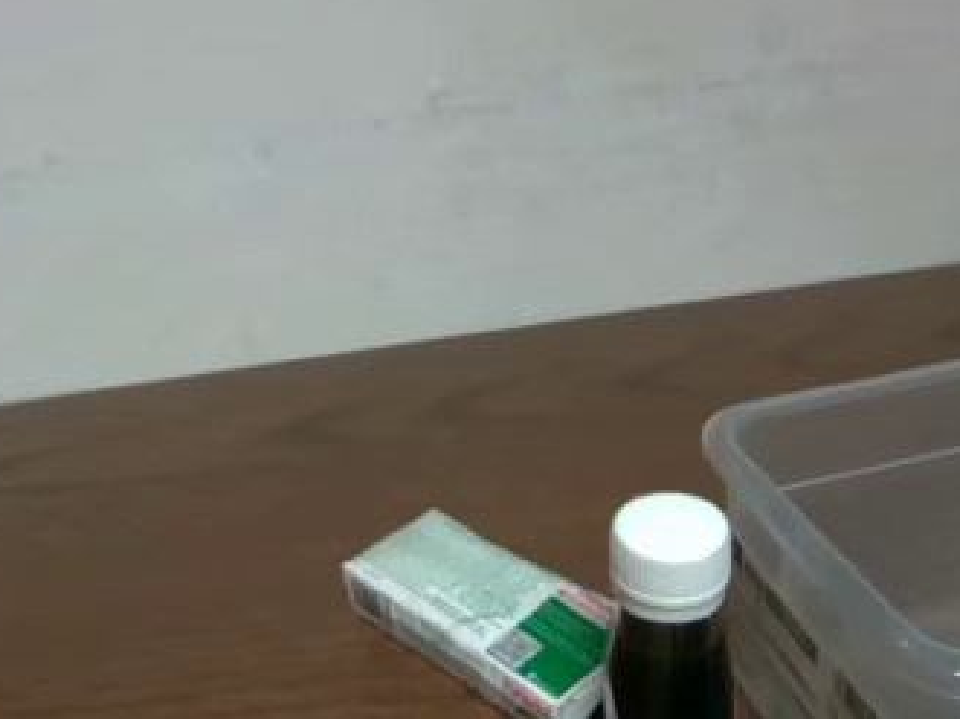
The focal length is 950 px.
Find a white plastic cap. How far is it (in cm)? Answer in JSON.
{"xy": [671, 537], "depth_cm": 22.8}
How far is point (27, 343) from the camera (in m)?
0.590
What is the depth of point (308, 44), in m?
0.528
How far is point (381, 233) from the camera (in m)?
0.586
